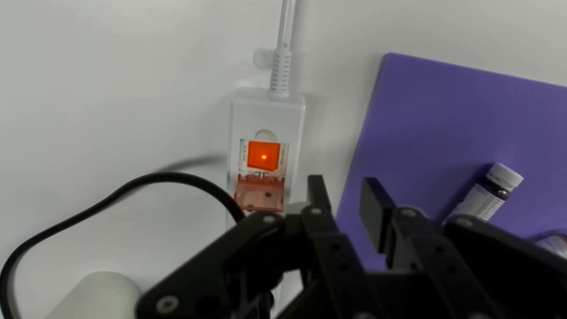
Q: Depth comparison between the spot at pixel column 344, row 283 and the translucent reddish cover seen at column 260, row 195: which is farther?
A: The translucent reddish cover seen at column 260, row 195.
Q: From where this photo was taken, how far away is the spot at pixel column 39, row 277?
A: The spot at pixel column 39, row 277 sits about 31.5cm away.
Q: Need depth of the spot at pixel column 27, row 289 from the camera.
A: Somewhere near 32.0cm.
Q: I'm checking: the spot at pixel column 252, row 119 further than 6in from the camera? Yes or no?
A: yes
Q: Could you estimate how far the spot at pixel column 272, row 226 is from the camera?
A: The depth is 11.6cm.
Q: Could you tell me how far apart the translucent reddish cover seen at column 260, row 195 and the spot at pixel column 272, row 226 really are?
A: It comes to 11.7cm.
